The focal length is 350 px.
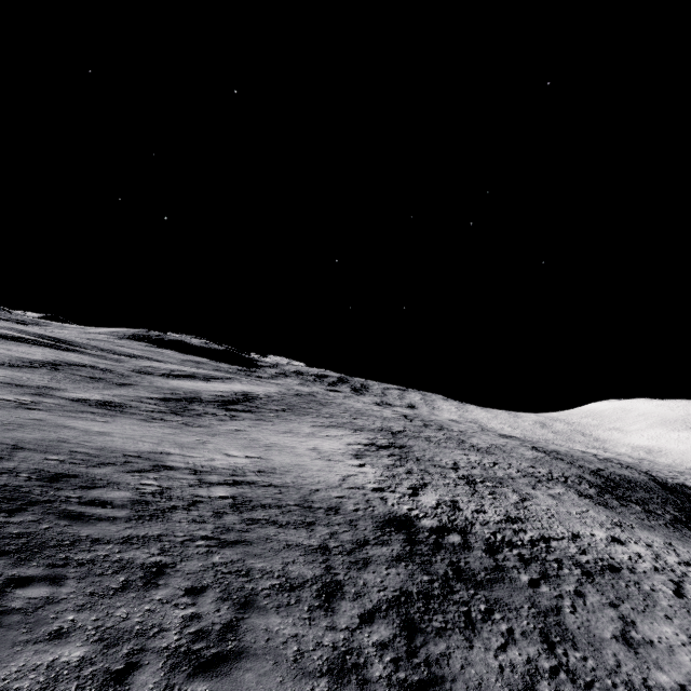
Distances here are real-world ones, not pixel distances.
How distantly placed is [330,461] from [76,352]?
5093cm

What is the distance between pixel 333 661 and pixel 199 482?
9130mm

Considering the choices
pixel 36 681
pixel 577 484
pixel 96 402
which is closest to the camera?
pixel 36 681

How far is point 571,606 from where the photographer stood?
38.1 ft

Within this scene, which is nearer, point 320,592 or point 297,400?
point 320,592

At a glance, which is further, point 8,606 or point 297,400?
point 297,400

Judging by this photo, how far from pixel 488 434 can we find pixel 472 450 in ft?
84.8

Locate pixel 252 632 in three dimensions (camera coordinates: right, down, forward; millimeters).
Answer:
(-1893, 5811, 7004)

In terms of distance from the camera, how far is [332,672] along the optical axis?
6.62 m

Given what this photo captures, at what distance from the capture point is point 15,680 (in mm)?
4836

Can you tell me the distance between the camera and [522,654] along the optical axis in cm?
874

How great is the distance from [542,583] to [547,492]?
726 inches

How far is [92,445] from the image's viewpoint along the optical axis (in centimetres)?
1480

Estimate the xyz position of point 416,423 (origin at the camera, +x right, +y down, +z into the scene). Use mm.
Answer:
(11239, 12440, 54906)

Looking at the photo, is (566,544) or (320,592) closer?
(320,592)

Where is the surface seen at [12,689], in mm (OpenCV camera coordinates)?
(-4549, 4697, 4719)

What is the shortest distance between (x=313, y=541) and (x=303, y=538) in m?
0.34

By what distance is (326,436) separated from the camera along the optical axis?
3334 centimetres

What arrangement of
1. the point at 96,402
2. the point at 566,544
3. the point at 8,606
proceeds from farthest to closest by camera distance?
1. the point at 96,402
2. the point at 566,544
3. the point at 8,606

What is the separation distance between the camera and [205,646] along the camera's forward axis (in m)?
6.34

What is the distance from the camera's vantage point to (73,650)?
5.52 m

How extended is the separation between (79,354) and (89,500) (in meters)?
53.0

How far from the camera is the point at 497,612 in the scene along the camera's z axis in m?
10.3
